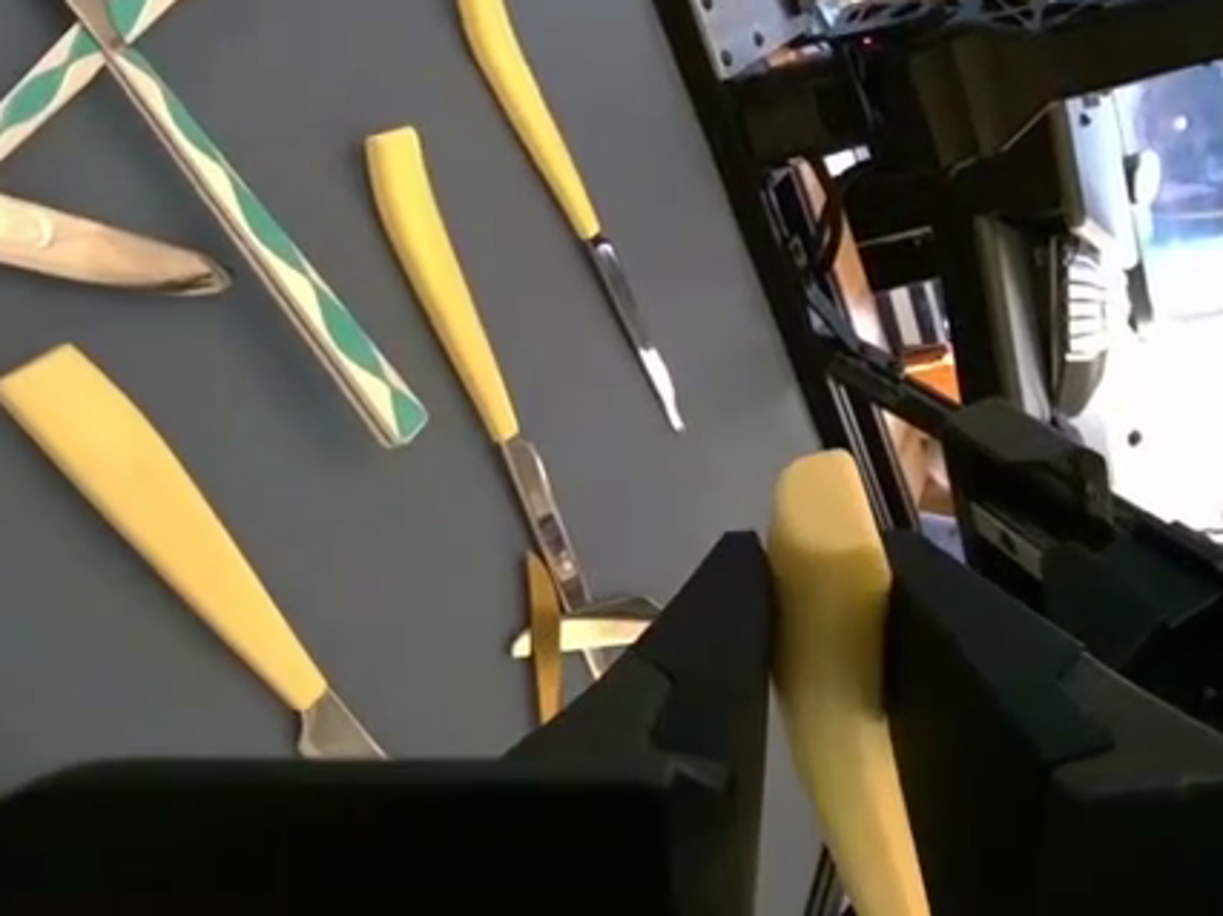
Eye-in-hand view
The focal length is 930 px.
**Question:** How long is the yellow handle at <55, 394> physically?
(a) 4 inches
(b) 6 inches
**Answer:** (a)

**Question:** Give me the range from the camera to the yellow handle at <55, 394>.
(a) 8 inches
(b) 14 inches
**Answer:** (a)

